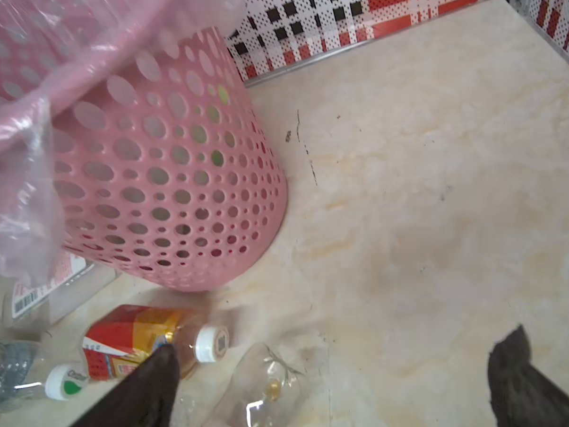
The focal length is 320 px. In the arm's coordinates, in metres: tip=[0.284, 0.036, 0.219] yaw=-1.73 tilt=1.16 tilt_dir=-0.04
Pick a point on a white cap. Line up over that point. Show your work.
White cap: at (208, 345)
Where the gripper would land: (399, 426)
Gap right in the picture ≈ -0.166 m
Gap up in the picture ≈ 0.056 m
Picture right, in the arm's axes = (cos(yaw), sin(yaw)) = (cos(-1.73), sin(-1.73)) = (-0.159, -0.987)
Picture up, in the arm's axes = (-sin(yaw), cos(yaw)) = (0.987, -0.159)
Move = gap right * picture right + gap up * picture up = -0.166 * (-0.159, -0.987) + 0.056 * (0.987, -0.159) = (0.082, 0.155) m
Goal = tip + move = (0.284, 0.036) + (0.082, 0.155) = (0.366, 0.191) m
Length of the move = sqrt(0.082^2 + 0.155^2) = 0.175 m
Lined up before moving (within 0.02 m)? 0.175 >= 0.02, so no
